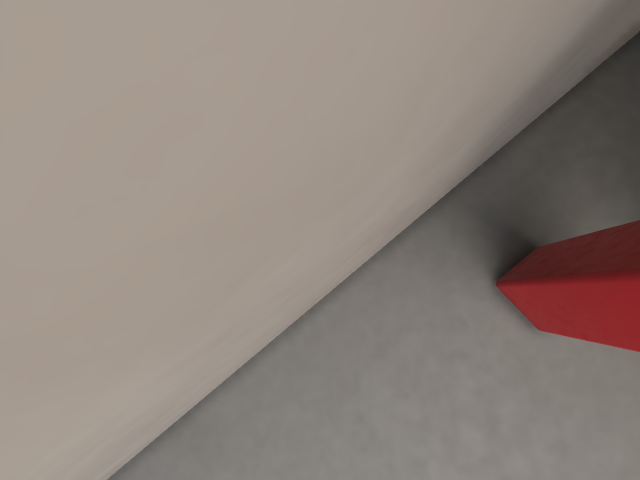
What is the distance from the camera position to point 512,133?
85.9cm

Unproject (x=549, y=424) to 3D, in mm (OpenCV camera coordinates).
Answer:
(626, 503, 854)

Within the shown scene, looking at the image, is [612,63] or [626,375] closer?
[626,375]

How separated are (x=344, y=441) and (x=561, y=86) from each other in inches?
42.86

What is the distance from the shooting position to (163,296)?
0.593 ft

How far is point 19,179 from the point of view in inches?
2.92

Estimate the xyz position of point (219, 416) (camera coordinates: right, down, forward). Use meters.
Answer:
(-0.314, 0.552, 0.978)

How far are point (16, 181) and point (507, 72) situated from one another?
36.7 cm

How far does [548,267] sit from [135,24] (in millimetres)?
856

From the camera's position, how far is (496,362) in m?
0.897

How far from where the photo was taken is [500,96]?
0.365 meters

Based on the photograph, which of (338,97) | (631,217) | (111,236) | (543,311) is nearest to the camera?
(111,236)

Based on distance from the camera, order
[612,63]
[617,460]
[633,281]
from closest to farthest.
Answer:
[633,281]
[617,460]
[612,63]

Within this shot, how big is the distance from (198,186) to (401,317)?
91.9 cm

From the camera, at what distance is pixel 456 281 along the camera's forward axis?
3.112ft

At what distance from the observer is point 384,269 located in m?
0.984

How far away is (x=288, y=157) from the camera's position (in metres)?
0.150

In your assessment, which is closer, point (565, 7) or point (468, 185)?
point (565, 7)

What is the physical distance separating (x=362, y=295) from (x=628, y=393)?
749mm

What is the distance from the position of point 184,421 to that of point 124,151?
3.763 feet

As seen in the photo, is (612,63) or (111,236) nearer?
(111,236)

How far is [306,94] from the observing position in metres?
0.121

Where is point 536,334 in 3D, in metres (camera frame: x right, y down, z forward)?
(0.619, 0.270, 0.895)
